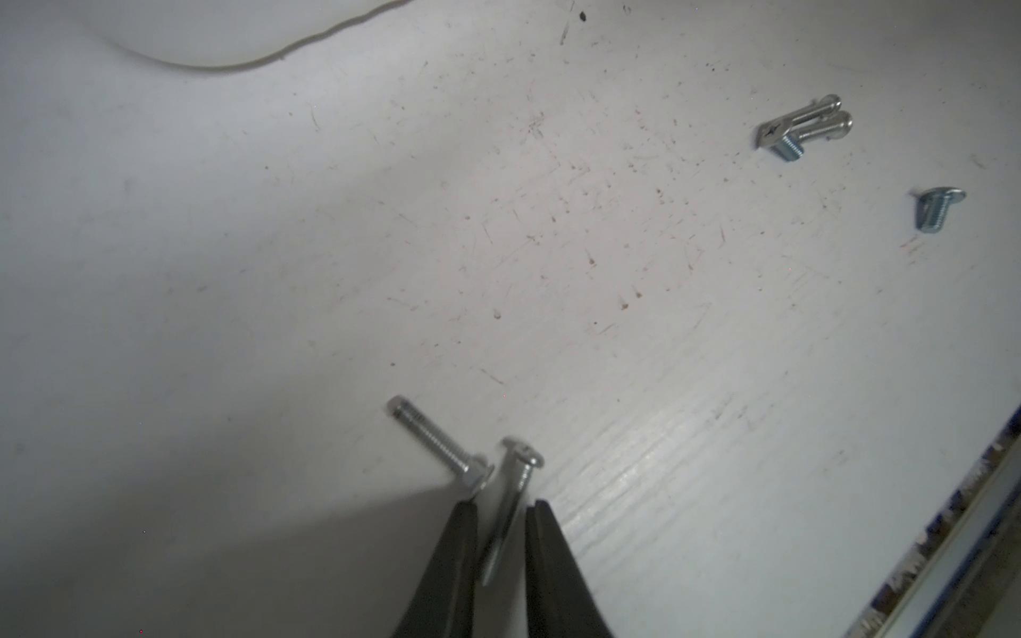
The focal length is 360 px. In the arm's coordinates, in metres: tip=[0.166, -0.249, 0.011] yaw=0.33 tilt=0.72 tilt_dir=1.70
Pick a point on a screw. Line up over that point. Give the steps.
Screw: pixel (473, 468)
Spot straight below the gripper: (501, 509)
Error right in the picture: about -0.008 m
Error up in the picture: about 0.010 m
Picture right, in the arm's axes = (cos(yaw), sin(yaw)) = (cos(0.33), sin(0.33)) = (0.946, 0.324)
Picture up, in the arm's axes = (-sin(yaw), cos(yaw)) = (-0.324, 0.946)
Move = error right * picture right + error up * picture up = -0.008 * (0.946, 0.324) + 0.010 * (-0.324, 0.946) = (-0.011, 0.007) m
Target = tip + move = (0.166, -0.249) + (-0.011, 0.007) = (0.155, -0.242) m
Distance to move = sqrt((-0.011)^2 + 0.007^2) = 0.013 m
Lined up before moving (within 0.02 m)? 0.013 < 0.02, so yes
